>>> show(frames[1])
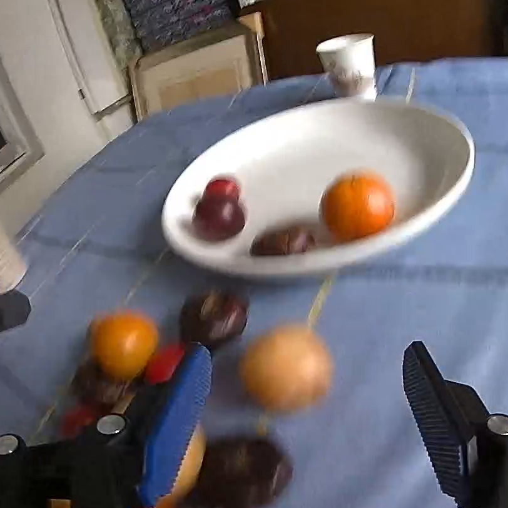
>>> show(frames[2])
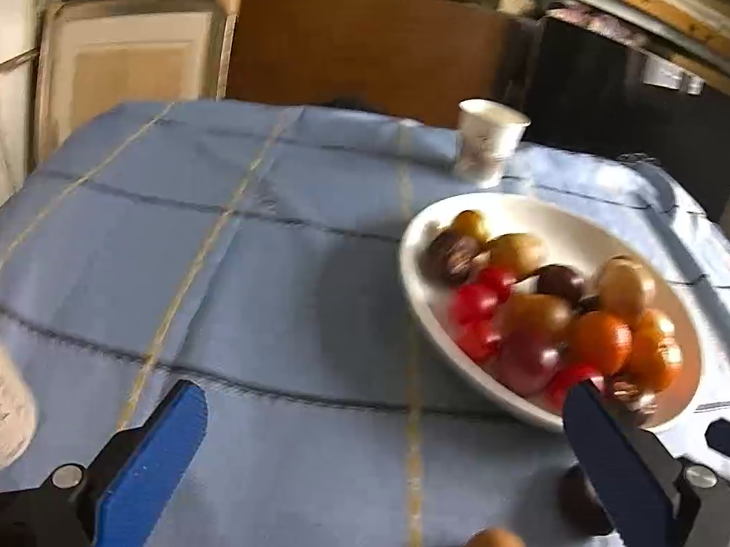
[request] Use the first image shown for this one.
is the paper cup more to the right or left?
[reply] Right.
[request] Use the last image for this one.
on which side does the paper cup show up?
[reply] Right.
